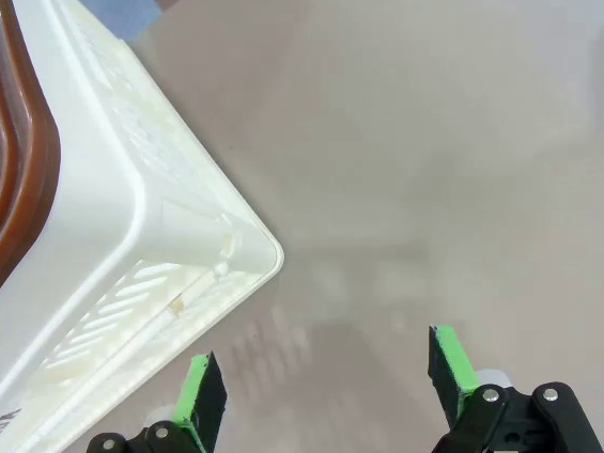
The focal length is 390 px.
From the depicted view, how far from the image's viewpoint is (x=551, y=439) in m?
0.08

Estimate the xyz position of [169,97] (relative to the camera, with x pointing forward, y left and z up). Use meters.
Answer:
(0.278, 0.102, 0.100)

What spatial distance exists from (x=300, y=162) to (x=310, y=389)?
14.9cm

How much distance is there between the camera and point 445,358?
11.6 cm

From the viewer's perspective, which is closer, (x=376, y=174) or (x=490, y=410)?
(x=490, y=410)

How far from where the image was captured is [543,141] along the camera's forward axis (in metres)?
0.25

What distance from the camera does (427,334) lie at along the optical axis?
231 mm

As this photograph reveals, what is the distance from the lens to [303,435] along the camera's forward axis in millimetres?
224

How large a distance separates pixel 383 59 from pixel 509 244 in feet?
0.54

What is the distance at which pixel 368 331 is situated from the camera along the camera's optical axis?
23.5 cm

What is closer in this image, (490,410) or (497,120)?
(490,410)

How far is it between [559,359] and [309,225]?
203mm

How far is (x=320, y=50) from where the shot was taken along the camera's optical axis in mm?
277

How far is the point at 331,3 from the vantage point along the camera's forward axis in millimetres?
286

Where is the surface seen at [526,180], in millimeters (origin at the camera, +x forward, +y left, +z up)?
(247, -162, 34)

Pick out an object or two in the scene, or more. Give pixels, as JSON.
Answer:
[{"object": "basket", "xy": [129, 238]}]

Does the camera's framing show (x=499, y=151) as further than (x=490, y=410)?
Yes

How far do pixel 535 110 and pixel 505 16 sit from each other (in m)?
0.10
